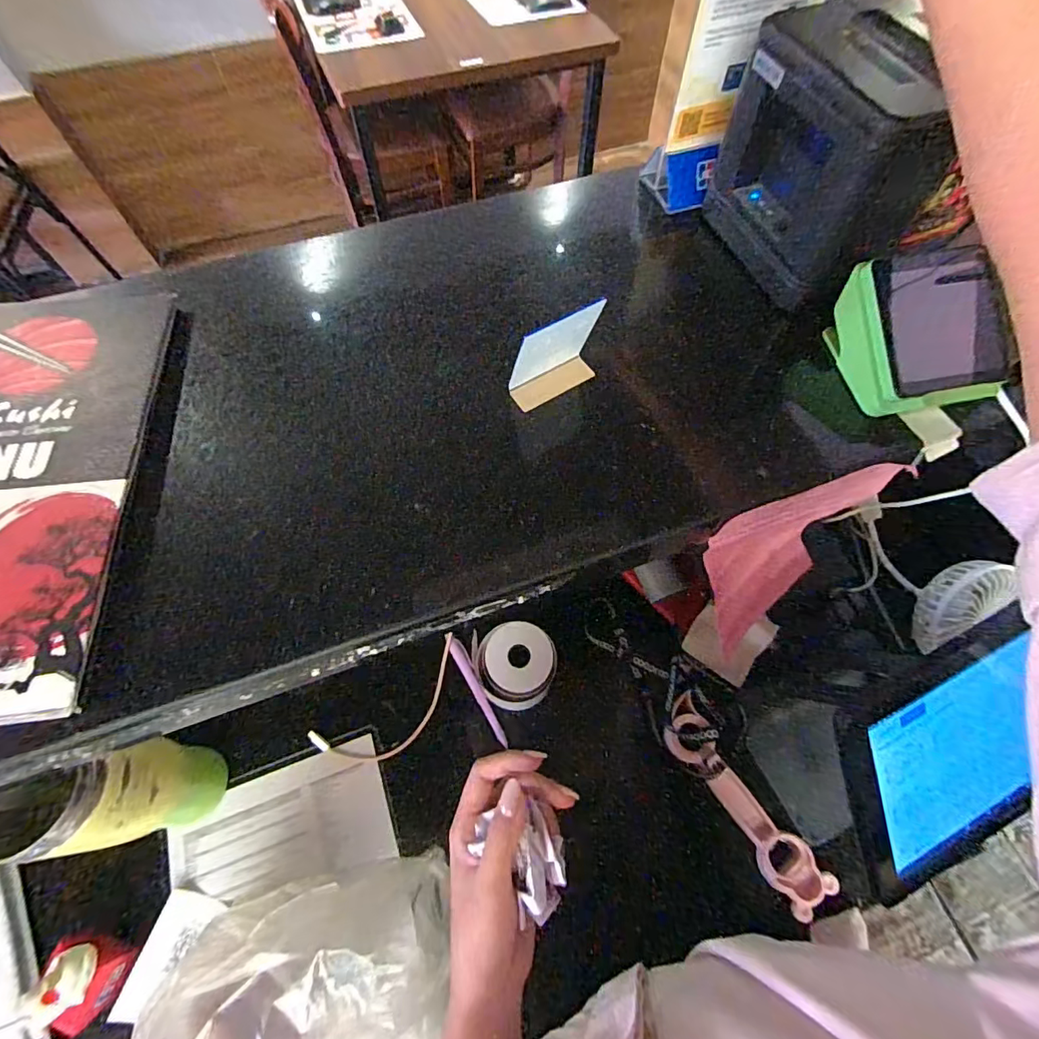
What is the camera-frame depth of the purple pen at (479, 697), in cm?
55.3
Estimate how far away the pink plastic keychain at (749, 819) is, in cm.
49.6
